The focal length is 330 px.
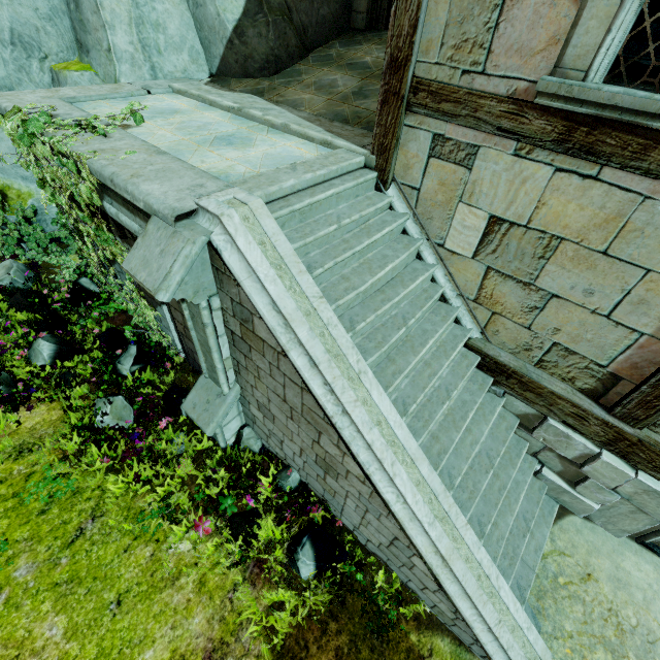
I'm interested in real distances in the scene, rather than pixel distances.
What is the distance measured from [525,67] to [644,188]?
1.51 meters

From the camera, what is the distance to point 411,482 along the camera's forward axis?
11.0ft

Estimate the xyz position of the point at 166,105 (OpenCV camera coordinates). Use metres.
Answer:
(-2.81, -3.86, 5.67)

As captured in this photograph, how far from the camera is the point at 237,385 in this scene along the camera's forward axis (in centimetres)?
455

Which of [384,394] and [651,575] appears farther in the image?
[651,575]

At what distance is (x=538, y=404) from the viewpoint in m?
4.44

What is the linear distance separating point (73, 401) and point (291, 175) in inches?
200

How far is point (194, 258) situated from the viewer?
2.96 m

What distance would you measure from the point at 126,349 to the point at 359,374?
18.6ft

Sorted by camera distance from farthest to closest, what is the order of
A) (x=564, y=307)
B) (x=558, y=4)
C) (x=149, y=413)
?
(x=149, y=413) → (x=564, y=307) → (x=558, y=4)

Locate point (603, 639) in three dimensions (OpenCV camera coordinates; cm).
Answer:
(332, 376, 400)

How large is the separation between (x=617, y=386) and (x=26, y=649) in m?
7.17

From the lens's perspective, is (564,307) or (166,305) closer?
(564,307)

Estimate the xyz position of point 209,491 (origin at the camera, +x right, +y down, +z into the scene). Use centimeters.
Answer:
(-173, 232, 474)

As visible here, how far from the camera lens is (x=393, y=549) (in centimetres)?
385

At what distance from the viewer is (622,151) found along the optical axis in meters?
2.84

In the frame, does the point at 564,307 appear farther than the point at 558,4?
Yes

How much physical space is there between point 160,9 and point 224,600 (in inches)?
389

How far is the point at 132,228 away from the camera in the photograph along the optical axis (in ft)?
13.3

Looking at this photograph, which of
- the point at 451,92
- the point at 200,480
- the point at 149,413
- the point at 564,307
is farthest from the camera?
the point at 149,413

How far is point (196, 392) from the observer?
188 inches

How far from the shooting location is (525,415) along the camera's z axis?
4.69 metres

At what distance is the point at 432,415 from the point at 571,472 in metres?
2.43
